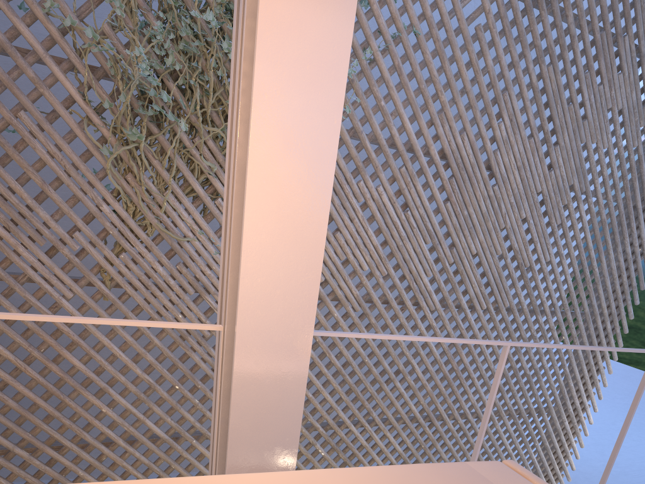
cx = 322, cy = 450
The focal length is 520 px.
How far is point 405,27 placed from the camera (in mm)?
2341

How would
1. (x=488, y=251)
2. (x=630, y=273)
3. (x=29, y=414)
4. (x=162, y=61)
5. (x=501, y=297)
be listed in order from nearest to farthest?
1. (x=162, y=61)
2. (x=29, y=414)
3. (x=488, y=251)
4. (x=501, y=297)
5. (x=630, y=273)

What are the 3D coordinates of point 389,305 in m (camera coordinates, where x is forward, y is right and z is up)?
(3.02, 0.39, 0.84)

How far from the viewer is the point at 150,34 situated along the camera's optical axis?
1905 mm

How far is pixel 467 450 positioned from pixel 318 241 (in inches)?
123

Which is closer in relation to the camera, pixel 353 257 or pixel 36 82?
pixel 36 82

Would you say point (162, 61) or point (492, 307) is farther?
point (492, 307)

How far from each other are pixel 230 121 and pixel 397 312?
2.18 meters

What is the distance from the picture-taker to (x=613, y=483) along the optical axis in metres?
5.41

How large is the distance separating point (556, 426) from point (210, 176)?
3.26 meters

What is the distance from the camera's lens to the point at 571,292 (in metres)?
3.61

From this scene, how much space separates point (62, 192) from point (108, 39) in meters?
1.64

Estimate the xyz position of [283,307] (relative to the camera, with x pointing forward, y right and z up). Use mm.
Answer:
(939, -70, 260)

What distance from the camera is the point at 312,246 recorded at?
2.99ft

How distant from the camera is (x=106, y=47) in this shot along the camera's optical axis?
183 centimetres

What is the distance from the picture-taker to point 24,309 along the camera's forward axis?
7.09 feet

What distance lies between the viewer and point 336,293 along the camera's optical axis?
275cm

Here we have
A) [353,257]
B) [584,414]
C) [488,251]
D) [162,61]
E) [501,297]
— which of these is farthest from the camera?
[584,414]

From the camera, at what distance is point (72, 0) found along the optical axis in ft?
9.31

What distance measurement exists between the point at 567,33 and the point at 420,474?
323cm

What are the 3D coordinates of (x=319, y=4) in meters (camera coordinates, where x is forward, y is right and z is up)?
(0.76, -0.01, 0.65)

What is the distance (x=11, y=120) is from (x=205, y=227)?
30.2 inches

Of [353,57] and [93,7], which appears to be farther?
[353,57]
